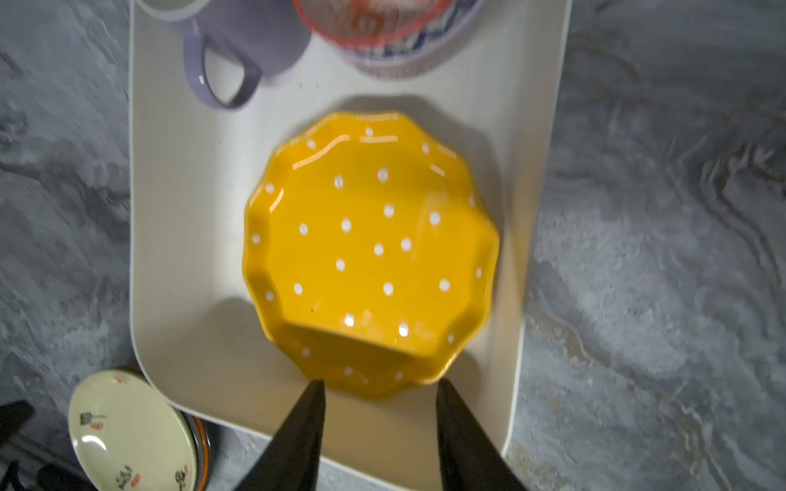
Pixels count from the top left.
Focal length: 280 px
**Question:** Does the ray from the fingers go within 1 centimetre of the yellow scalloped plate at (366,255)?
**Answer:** no

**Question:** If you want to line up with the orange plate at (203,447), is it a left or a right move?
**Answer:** left

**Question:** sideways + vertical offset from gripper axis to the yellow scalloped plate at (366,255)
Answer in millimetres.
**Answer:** left 8, then down 20

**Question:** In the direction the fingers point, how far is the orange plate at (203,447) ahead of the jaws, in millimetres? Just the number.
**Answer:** 93

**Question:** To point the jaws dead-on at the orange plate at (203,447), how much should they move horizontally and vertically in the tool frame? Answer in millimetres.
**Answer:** left 167, then down 202

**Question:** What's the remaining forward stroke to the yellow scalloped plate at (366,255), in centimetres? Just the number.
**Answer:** 13

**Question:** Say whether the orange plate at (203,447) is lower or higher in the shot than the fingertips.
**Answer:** lower

